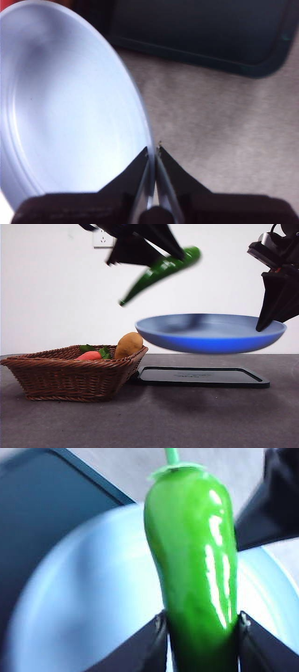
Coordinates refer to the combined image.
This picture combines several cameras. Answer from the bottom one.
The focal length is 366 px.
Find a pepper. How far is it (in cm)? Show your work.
Position in the image: (194, 566)
Edges: (161, 585), (237, 578)
Size in the image = sqrt((237 - 161)**2 + (585 - 578)**2) = 76 px
Physical size ~ 2.5 cm
Depth = focal length * physical size / size in the image = 366 * 2.5 / 76 = 12.0 cm
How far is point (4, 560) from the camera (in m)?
0.326
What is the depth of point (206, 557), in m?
0.112
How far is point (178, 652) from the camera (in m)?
0.098
